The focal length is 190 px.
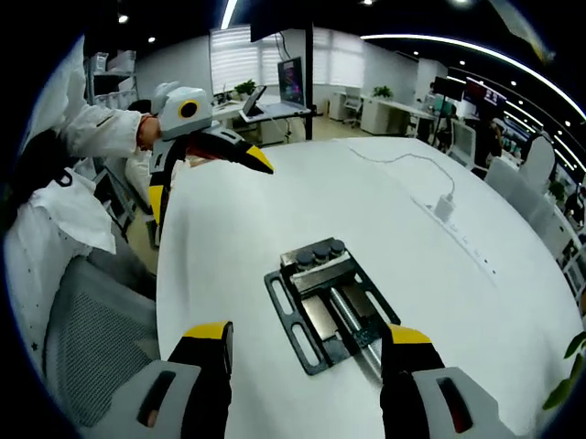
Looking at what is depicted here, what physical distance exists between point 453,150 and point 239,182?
2323 mm

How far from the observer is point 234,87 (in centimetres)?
219.6

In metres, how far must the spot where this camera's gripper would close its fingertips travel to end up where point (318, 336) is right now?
0.088

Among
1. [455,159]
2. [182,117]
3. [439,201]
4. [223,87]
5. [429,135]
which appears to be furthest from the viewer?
[429,135]

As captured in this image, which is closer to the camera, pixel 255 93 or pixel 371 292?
pixel 371 292

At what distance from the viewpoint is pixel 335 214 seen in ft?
1.232

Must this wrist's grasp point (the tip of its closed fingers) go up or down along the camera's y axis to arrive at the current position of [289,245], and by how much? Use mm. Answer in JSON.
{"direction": "up", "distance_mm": 42}

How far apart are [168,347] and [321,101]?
5.279 m

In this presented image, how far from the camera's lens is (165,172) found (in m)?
0.186

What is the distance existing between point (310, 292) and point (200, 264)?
18.9 centimetres

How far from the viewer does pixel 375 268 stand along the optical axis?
0.286 m

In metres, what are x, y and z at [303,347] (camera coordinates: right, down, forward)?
(0.001, 0.134, 0.202)

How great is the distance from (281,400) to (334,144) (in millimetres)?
744

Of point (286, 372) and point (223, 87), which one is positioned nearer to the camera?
point (286, 372)

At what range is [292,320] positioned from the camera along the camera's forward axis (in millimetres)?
221

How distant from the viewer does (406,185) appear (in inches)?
18.72

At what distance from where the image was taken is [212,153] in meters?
0.254

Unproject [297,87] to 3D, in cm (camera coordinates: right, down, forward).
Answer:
(-2.3, -61.8, 65.0)

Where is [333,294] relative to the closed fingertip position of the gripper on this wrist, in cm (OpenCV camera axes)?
(3.2, 0.9, 9.1)

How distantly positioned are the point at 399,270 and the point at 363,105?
13.583ft

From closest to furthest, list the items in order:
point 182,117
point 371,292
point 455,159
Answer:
point 182,117
point 371,292
point 455,159

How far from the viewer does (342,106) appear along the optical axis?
372.8 cm

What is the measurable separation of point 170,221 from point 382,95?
451.8 cm

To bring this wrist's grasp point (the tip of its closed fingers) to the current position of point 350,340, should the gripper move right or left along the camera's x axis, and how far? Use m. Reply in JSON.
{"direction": "right", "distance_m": 0.047}

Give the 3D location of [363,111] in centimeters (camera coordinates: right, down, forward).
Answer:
(126.5, -253.3, 329.1)

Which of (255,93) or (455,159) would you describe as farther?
(455,159)

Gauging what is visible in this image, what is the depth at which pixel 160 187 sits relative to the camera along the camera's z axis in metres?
0.183
